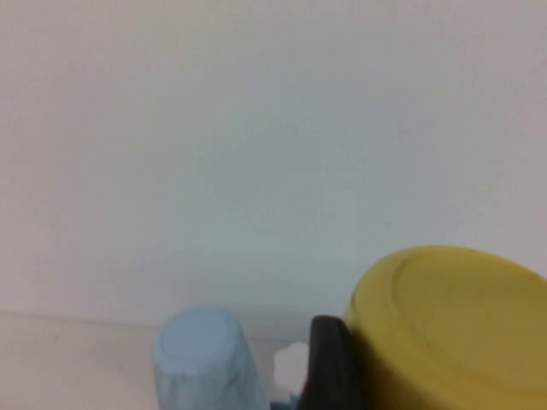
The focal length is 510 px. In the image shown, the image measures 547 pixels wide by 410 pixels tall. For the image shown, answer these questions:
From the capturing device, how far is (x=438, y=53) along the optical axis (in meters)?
0.335

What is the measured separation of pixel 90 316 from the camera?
515mm

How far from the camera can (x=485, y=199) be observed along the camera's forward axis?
38.8cm

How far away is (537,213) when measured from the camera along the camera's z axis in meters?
0.389

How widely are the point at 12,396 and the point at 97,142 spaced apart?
22.8 centimetres

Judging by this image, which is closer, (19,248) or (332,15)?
(332,15)

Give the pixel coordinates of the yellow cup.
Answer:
[453, 325]

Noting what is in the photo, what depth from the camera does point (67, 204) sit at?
471mm

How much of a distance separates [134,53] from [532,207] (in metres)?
0.311

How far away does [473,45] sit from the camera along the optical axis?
1.077ft

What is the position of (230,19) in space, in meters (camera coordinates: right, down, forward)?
(-0.024, -0.128, 0.345)

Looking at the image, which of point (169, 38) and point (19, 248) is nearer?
point (169, 38)

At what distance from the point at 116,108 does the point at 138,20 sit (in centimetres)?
7.6

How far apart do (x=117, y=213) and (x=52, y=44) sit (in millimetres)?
154

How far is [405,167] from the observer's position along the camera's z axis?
15.12 inches

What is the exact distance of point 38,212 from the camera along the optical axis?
1.579 ft

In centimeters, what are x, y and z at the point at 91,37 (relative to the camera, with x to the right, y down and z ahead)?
(-12.3, -12.3, 36.7)
